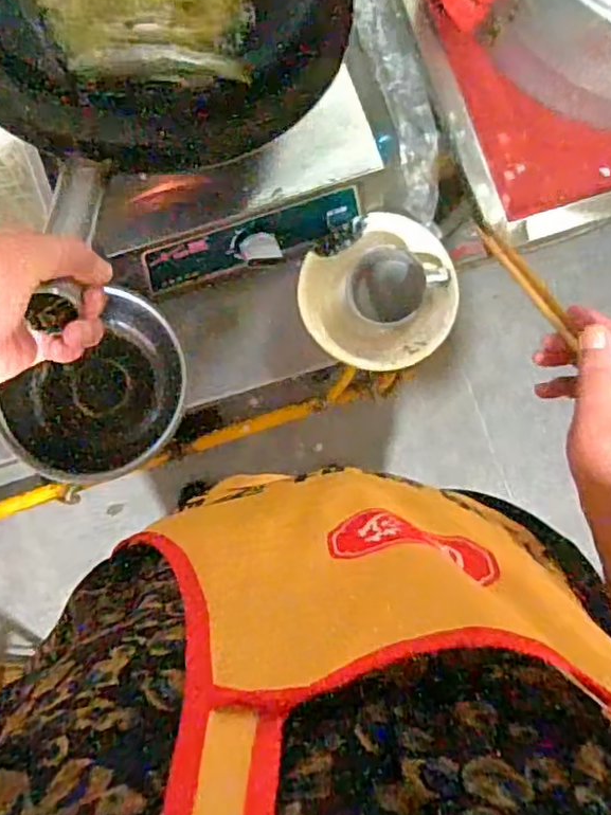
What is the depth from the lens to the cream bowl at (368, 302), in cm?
73.4
